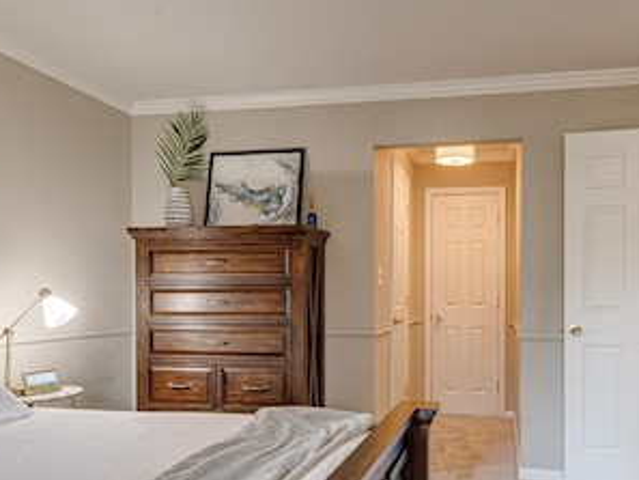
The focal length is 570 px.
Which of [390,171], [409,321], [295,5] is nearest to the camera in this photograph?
[295,5]

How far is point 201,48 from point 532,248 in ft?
7.70

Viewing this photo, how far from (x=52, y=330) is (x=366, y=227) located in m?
2.06

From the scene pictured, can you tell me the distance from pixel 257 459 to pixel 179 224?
258 centimetres

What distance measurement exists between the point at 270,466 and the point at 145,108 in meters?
3.52

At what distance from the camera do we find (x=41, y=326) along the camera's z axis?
11.3 feet

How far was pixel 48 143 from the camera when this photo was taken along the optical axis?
3645 millimetres

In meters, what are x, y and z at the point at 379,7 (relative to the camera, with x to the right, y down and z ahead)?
(0.31, -1.11, 2.87)

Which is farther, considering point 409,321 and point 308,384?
point 409,321

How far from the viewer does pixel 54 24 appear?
10.6ft

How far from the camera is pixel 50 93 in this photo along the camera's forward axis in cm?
371

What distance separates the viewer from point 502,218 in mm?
5554

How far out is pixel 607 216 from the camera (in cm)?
334

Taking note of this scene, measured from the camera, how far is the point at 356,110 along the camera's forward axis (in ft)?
13.2

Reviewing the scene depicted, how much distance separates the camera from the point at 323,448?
1.66 meters

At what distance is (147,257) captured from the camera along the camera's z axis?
3784mm

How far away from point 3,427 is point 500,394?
4.48 m

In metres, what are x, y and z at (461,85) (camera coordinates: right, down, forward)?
(0.95, -0.99, 3.76)

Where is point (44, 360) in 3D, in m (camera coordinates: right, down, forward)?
(-1.59, 0.73, 3.45)

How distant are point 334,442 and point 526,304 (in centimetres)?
230

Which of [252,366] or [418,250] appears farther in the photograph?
[418,250]

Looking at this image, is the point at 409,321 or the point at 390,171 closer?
the point at 390,171

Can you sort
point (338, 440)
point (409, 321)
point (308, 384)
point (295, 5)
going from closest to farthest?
point (338, 440), point (295, 5), point (308, 384), point (409, 321)
